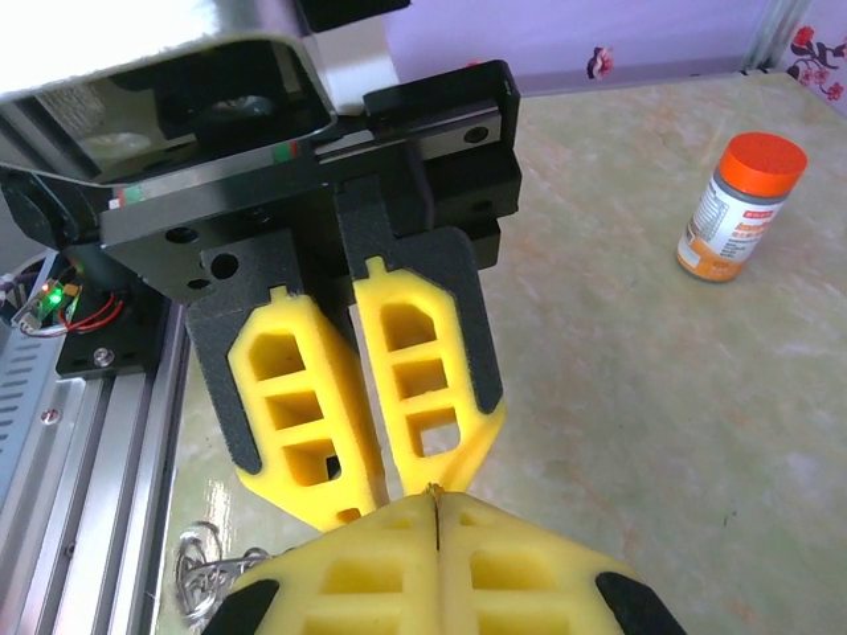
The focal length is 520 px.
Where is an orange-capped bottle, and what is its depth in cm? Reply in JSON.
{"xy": [760, 168], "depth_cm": 34.5}
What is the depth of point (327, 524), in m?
0.110
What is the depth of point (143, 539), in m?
0.304
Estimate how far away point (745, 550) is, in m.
0.295
